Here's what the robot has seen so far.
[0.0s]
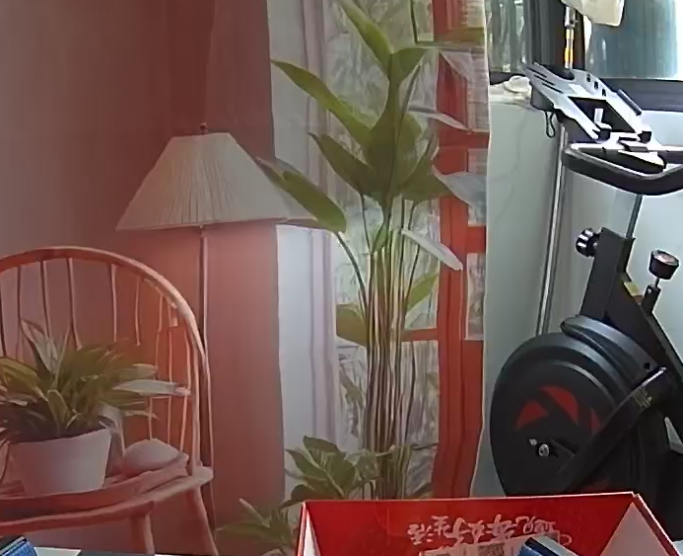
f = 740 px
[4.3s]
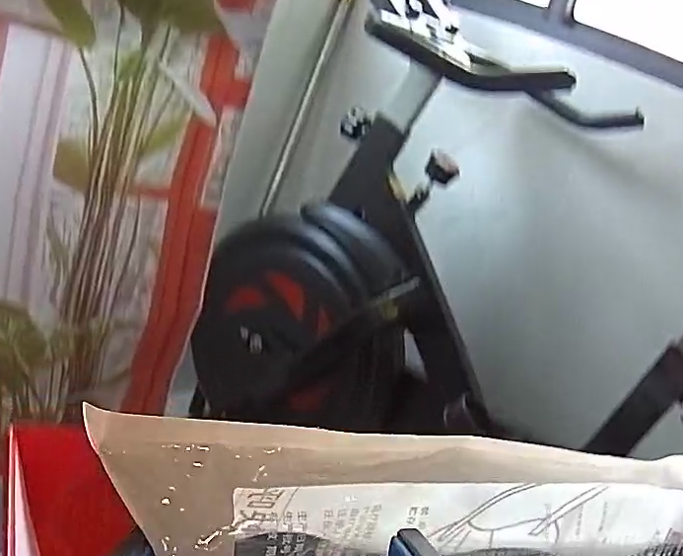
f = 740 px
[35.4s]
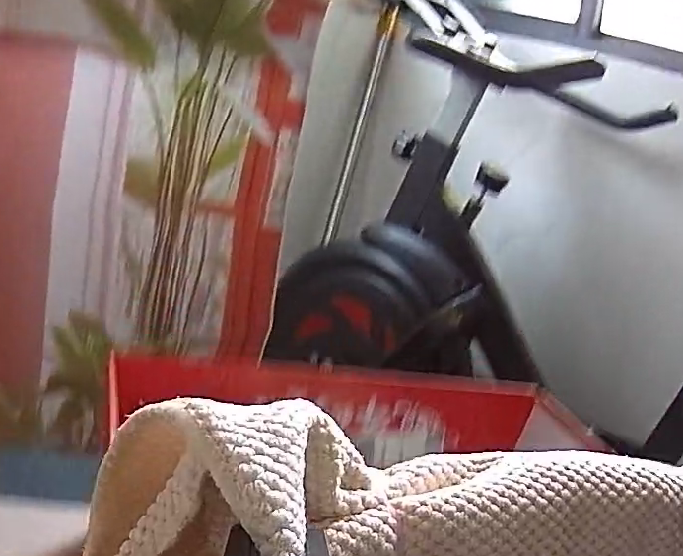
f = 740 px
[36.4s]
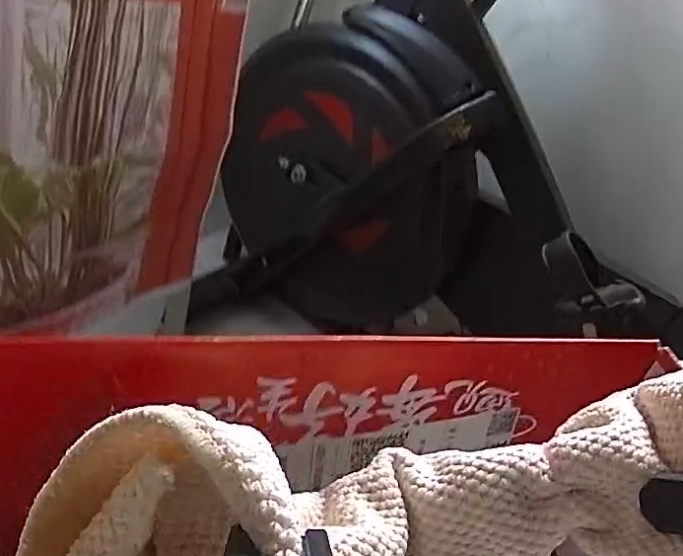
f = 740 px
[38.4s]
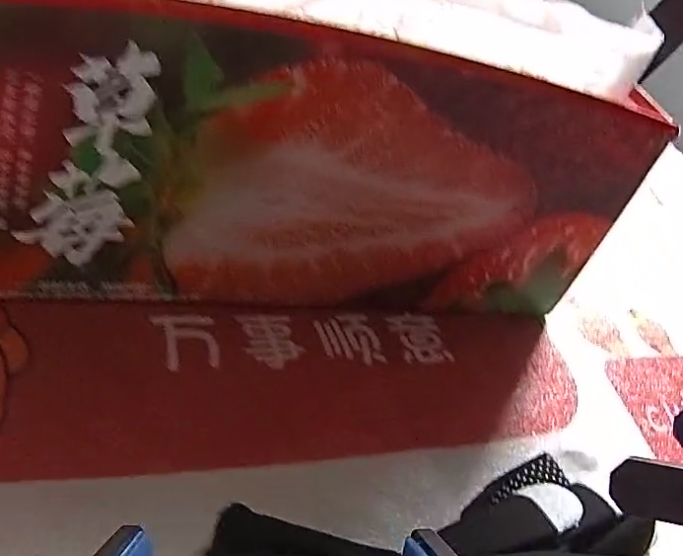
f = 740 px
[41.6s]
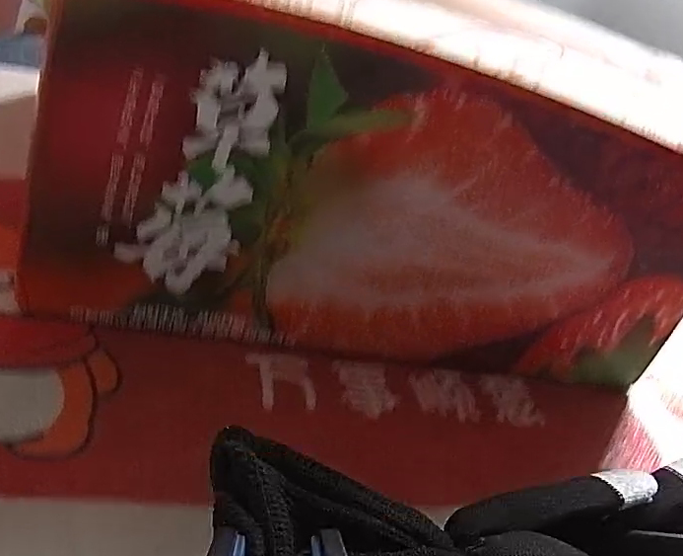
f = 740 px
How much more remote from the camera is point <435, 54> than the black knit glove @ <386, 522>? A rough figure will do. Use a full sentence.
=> The difference in camera distance, point <435, 54> minus the black knit glove @ <386, 522>, is 7 cm.
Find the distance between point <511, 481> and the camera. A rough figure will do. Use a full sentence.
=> From where the picture was taken, point <511, 481> is about 28 cm away.
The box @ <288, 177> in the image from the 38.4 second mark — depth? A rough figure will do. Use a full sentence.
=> Relative to the camera, the box @ <288, 177> in the image from the 38.4 second mark sits at a depth of 27 cm.
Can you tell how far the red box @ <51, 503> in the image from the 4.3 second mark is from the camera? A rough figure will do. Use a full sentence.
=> The image puts the red box @ <51, 503> in the image from the 4.3 second mark at a depth of 40 cm.
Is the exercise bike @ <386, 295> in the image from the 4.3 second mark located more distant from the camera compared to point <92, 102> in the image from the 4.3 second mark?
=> Yes
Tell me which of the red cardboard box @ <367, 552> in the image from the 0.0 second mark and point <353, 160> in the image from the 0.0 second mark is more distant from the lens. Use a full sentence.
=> Out of the red cardboard box @ <367, 552> in the image from the 0.0 second mark and point <353, 160> in the image from the 0.0 second mark, the one further from the camera is point <353, 160> in the image from the 0.0 second mark.
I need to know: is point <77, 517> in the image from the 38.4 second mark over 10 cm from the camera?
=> Yes
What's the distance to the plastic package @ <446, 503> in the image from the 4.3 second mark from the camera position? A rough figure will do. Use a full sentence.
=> Seen from the camera, the plastic package @ <446, 503> in the image from the 4.3 second mark lies at a depth of 17 cm.
